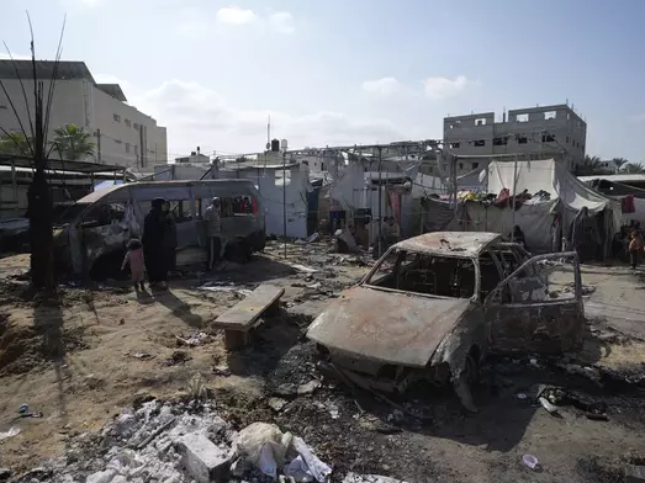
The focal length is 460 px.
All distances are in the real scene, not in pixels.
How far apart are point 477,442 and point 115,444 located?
2.91 meters

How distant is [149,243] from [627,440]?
8093 mm

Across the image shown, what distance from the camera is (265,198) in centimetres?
1988

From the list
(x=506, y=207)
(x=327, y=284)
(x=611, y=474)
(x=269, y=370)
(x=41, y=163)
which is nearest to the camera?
(x=611, y=474)

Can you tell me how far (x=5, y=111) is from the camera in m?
39.5

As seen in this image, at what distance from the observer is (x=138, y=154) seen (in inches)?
1996

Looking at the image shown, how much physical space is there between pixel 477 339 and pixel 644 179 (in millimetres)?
25639

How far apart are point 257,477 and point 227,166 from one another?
61.8 feet

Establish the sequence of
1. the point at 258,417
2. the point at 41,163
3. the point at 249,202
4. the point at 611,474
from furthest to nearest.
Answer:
the point at 249,202 → the point at 41,163 → the point at 258,417 → the point at 611,474

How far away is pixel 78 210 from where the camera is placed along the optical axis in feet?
30.6

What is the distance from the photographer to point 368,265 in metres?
13.0

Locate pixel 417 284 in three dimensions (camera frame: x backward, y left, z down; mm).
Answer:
(-6143, -1282, 574)

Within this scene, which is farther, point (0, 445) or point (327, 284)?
point (327, 284)

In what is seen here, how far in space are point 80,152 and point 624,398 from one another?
101 feet

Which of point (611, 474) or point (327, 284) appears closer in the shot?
point (611, 474)

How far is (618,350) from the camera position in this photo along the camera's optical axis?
609 cm

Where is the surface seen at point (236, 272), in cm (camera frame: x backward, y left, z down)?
(-1122, 211, 77)

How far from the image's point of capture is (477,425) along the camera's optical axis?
403 centimetres

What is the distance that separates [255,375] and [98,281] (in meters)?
5.94

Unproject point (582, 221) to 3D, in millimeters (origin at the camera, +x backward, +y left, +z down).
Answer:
(-14219, -8191, -640)

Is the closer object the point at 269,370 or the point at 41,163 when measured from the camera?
the point at 269,370

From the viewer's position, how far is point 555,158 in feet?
52.9

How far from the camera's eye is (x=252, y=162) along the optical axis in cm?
2341
